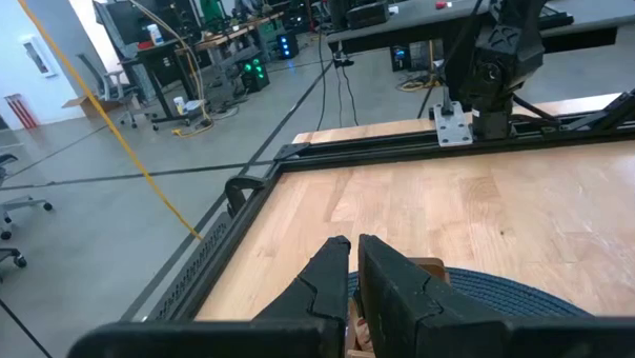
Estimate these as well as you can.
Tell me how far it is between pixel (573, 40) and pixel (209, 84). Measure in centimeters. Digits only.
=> 426.1
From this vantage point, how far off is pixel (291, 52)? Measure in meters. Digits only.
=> 5.495
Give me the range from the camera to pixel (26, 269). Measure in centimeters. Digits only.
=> 219.2
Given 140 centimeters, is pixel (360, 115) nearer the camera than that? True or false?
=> False.
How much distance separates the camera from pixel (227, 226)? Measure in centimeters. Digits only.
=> 49.3
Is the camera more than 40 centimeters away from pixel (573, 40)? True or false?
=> True.
